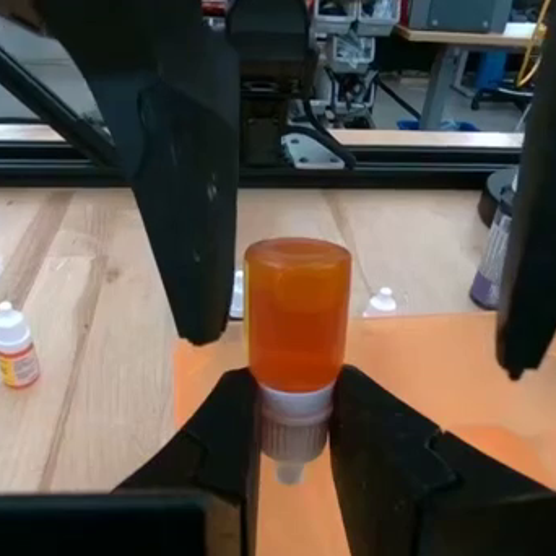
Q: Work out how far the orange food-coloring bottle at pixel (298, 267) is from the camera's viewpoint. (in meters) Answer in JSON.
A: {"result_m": 0.087}
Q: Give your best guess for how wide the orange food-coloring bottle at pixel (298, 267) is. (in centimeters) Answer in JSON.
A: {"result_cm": 1.8}
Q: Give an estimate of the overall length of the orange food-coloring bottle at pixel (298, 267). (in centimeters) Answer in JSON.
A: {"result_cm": 2.8}
